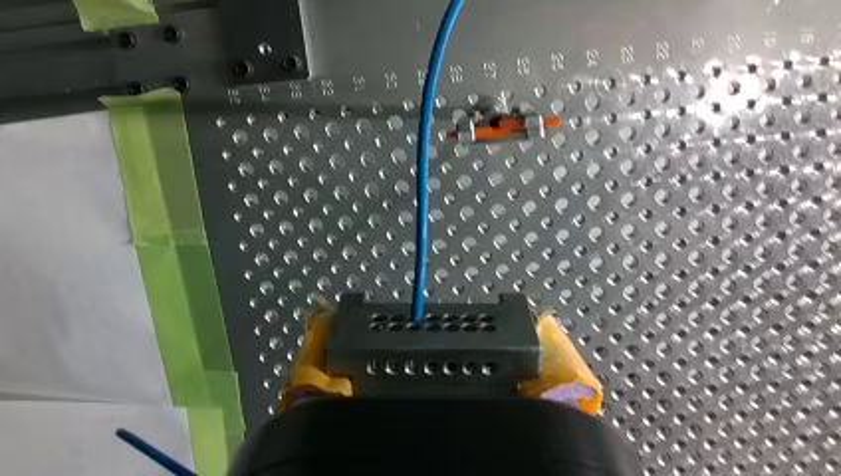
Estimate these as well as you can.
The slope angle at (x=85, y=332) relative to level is 3 degrees.
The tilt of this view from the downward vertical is 14 degrees.
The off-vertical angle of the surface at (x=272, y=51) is 85 degrees.
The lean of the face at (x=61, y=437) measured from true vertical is 86 degrees.
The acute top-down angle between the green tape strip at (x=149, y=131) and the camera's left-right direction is 84 degrees.
